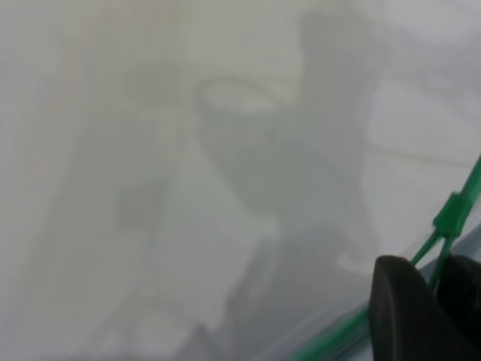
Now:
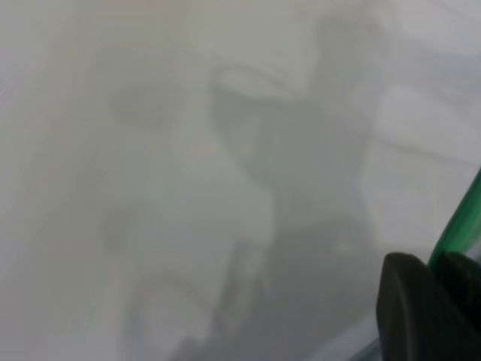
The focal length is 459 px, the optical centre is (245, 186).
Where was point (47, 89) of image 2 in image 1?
out of view
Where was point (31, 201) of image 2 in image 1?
out of view
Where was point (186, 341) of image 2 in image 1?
out of view
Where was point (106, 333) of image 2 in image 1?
out of view
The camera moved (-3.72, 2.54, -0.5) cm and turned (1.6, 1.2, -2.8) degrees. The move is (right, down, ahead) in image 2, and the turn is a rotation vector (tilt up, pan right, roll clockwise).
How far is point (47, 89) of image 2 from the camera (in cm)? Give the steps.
In image 1: out of view, so can't triangulate
Depth ≈ 30.0 cm
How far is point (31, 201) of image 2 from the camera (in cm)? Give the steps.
In image 1: out of view, so can't triangulate
Depth ≈ 26.5 cm
